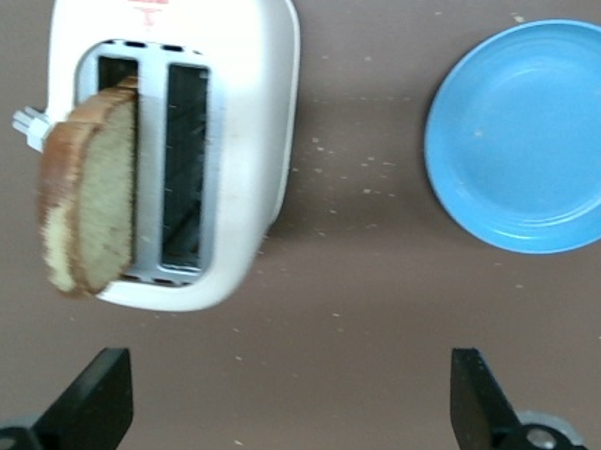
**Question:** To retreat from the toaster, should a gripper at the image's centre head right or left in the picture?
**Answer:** Right.

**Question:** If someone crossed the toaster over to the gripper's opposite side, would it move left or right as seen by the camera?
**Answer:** Right.

